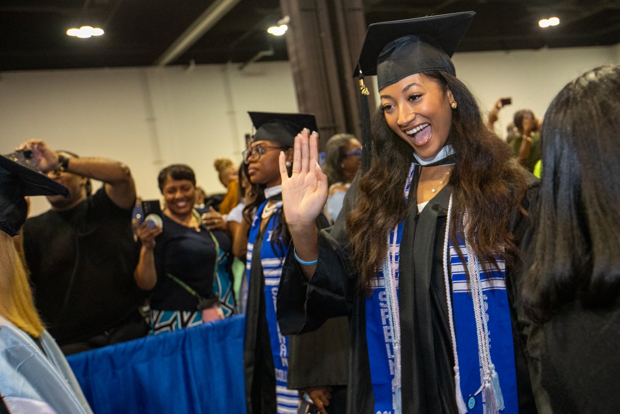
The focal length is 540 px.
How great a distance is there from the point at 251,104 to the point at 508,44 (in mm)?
5661

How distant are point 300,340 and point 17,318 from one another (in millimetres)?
1204

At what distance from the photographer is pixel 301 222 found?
6.11ft

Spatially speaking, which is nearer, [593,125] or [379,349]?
[593,125]

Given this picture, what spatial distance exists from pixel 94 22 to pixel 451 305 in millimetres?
6569

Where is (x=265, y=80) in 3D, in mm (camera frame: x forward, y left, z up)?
(10055, 833, 2354)

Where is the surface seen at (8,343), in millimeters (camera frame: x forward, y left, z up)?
(1635, 911, -411)

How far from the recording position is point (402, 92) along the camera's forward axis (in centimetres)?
186

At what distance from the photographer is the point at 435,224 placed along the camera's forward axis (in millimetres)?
1756

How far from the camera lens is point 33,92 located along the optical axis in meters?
8.20

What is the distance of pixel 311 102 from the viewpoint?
421cm

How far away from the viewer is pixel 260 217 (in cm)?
311

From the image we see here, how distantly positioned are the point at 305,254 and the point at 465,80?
865 millimetres

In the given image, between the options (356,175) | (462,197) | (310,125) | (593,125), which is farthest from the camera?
(310,125)

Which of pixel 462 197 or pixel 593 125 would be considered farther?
pixel 462 197

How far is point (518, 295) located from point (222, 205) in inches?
155

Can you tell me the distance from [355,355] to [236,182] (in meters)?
3.60

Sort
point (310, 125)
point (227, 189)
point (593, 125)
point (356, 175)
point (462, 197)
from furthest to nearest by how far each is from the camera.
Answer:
1. point (227, 189)
2. point (310, 125)
3. point (356, 175)
4. point (462, 197)
5. point (593, 125)

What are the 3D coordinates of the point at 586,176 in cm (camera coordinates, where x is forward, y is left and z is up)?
(105, -54, 6)

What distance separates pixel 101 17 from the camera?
6.65 meters

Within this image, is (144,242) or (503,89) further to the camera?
(503,89)

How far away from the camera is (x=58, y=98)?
8.77m

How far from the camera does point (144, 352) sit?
3.02 meters
